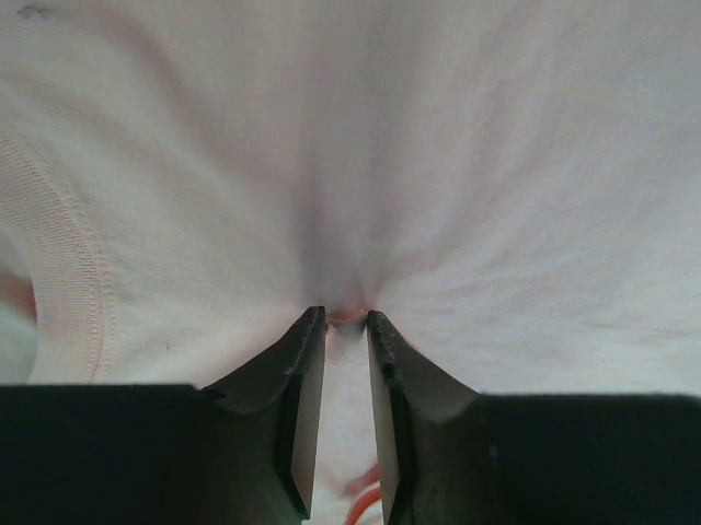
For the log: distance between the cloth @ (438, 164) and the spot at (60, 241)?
127mm
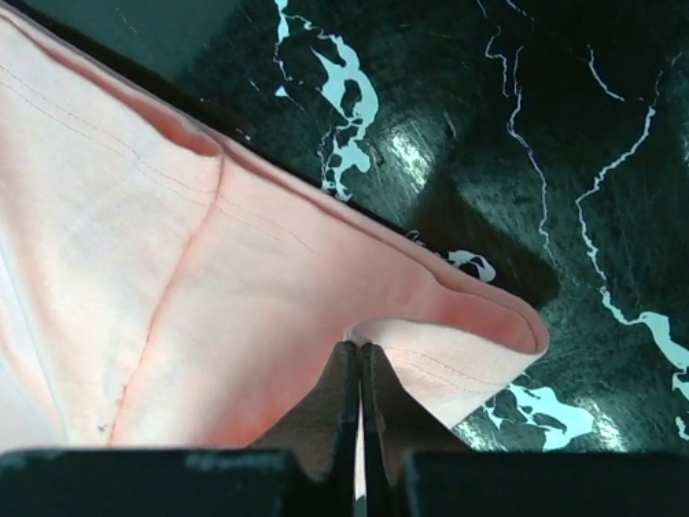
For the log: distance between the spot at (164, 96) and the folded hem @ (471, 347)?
136mm
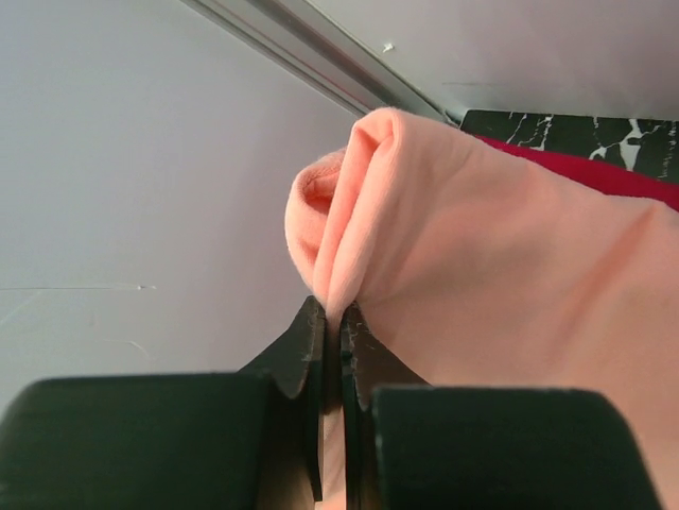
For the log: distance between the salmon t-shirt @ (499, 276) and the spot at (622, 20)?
109mm
